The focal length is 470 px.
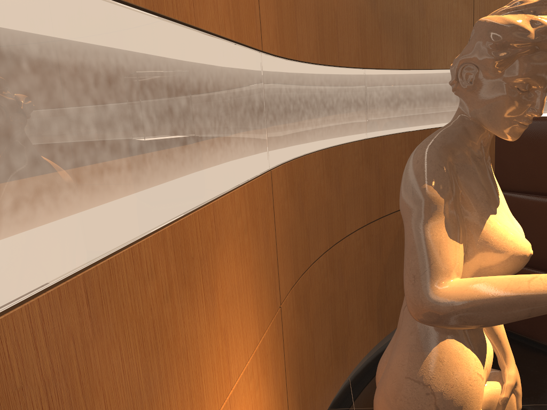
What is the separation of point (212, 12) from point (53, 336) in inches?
34.2

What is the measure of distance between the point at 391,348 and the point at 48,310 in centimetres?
78

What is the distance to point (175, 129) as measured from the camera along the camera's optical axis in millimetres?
983

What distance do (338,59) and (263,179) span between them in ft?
3.78

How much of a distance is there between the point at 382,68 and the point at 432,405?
2.34 metres

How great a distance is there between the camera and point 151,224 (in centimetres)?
88

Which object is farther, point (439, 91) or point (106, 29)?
point (439, 91)

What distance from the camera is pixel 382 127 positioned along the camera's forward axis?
2947 mm

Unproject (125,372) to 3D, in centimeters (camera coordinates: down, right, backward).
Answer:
(28, -24, -78)

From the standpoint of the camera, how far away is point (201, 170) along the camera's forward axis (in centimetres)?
111

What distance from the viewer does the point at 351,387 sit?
2.83 m

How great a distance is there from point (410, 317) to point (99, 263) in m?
0.63

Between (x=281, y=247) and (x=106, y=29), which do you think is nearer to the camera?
(x=106, y=29)

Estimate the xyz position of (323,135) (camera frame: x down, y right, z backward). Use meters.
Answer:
(-0.34, 0.25, -2.34)

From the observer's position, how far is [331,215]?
2.46 metres

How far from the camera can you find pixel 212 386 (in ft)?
3.72

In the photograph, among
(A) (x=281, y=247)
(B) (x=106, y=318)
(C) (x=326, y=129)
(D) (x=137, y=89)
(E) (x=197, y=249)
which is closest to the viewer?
(B) (x=106, y=318)

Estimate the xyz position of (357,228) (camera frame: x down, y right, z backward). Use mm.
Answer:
(139, 488, -2765)

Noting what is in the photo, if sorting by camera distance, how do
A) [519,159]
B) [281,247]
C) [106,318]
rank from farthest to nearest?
[519,159]
[281,247]
[106,318]

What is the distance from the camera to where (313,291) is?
88.5 inches

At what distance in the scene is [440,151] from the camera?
36.0 inches

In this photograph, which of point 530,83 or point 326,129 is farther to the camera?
point 326,129

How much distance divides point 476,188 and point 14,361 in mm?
826
